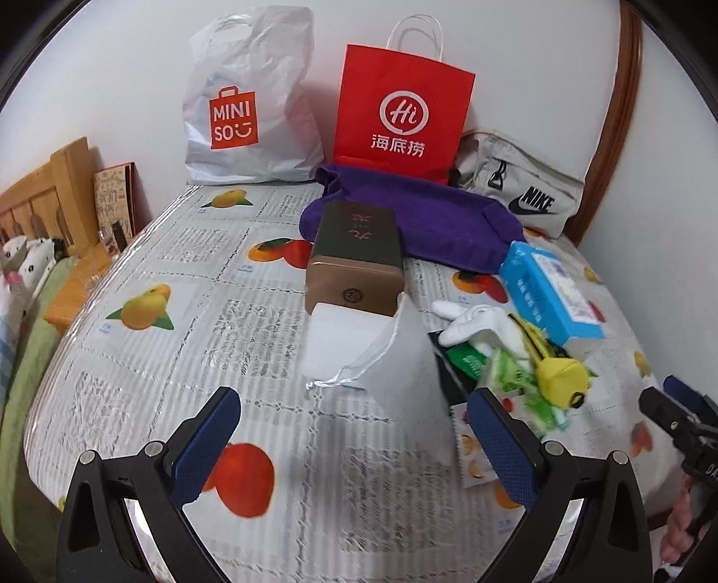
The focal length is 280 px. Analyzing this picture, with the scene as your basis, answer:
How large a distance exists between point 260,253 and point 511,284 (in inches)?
12.47

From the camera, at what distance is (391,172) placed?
46.7 cm

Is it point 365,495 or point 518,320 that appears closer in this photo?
point 365,495

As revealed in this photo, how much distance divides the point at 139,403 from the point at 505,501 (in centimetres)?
29.7

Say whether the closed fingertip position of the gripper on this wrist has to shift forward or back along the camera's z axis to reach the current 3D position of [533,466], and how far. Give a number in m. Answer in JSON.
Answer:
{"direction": "back", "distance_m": 0.073}

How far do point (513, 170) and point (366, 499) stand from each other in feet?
1.929

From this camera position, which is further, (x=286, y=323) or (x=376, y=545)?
(x=286, y=323)

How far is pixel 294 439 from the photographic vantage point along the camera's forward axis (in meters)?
0.173

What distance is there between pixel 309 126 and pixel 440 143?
0.236 meters

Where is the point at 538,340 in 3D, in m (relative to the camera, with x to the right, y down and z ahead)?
(0.154, 0.024, 0.193)

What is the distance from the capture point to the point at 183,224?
0.327 metres

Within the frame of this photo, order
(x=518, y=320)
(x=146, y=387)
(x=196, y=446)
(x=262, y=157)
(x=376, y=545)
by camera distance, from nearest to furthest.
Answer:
(x=196, y=446) → (x=376, y=545) → (x=146, y=387) → (x=518, y=320) → (x=262, y=157)

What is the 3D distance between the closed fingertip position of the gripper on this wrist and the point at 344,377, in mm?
32

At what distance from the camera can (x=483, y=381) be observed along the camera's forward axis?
0.658 ft

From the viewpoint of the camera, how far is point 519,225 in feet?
1.342

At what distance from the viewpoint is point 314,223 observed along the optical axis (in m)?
0.311

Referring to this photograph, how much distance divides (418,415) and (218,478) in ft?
0.500

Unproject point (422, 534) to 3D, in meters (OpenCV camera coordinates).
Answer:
(0.046, 0.149, 0.136)

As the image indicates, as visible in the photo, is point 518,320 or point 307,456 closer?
point 307,456

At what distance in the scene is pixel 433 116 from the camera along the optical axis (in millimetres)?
380

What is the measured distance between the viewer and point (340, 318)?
18.1cm

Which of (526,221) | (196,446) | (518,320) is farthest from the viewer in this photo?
(526,221)

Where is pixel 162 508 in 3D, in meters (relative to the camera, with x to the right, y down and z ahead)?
(-0.046, 0.047, 0.040)

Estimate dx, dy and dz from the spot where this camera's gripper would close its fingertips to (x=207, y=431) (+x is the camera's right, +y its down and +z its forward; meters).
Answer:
(-0.050, 0.006, -0.052)

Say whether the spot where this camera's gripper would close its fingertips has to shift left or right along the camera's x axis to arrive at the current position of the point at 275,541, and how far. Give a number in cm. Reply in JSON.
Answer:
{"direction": "left", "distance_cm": 4.9}

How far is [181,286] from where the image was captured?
0.249m

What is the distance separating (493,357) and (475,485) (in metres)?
0.107
